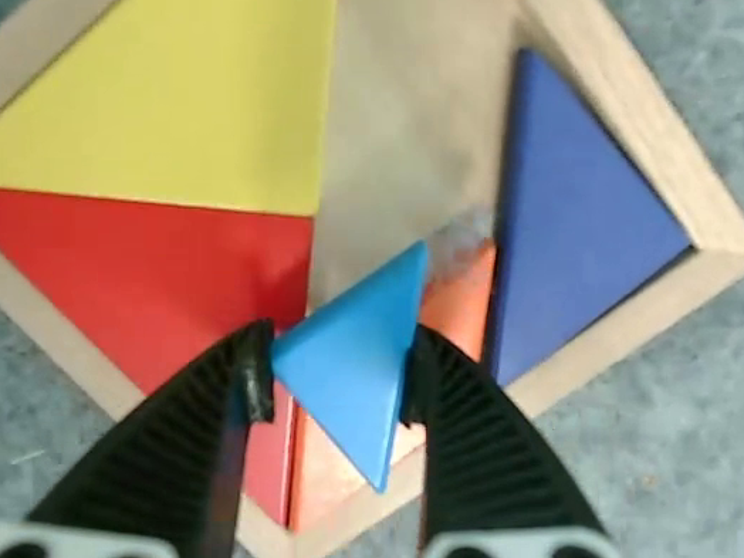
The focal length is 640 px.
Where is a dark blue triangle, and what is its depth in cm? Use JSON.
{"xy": [588, 232], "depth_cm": 11.9}
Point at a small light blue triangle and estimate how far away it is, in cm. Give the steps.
Position in the image: (340, 361)
Endpoints: (275, 343), (403, 367)
Apparent size = √((403 − 275)² + (367 − 343)²) = 130 px
Real size ≈ 2.3 cm
Distance from the camera = focal length × real size / apparent size = 640 × 2.3 / 130 = 11.3 cm
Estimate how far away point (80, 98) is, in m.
0.111
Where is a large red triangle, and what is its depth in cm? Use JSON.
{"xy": [156, 281], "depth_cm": 11.9}
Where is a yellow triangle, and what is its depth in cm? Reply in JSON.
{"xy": [188, 98], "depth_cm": 11.1}
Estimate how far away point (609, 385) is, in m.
0.137
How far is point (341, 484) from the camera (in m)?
0.137
